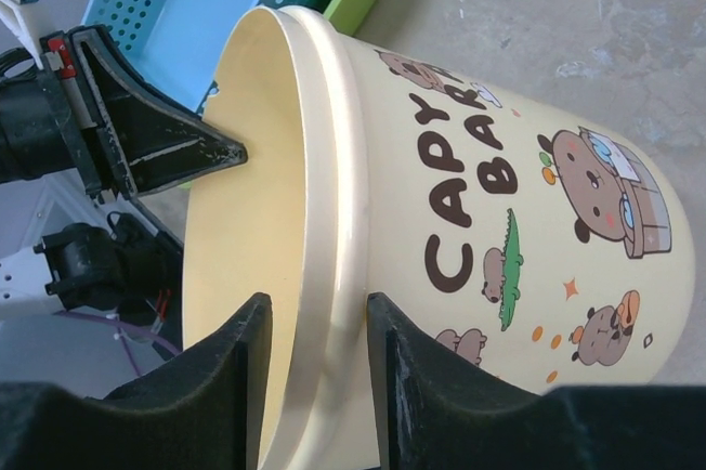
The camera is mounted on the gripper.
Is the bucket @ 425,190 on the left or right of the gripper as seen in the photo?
right

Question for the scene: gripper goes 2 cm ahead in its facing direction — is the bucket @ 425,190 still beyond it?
yes

